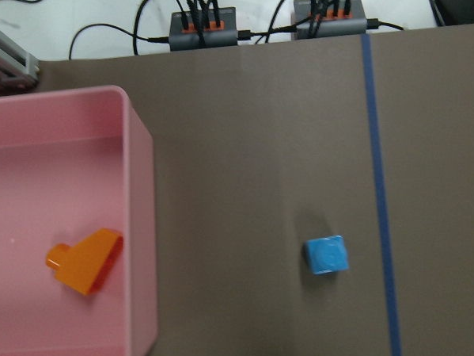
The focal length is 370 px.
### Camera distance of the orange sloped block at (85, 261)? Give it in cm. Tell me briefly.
That's 35.3cm.

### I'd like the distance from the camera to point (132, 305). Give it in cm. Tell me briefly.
Roughly 28.2cm.

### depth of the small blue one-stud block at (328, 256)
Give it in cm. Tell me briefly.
Close to 31.4cm.

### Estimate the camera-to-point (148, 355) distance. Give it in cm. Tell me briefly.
I'd estimate 36.5cm.

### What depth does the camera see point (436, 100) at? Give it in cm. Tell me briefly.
38.9cm from the camera.

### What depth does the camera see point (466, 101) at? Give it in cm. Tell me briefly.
Point (466, 101) sits about 38.6cm away.

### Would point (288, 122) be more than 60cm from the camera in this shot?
no

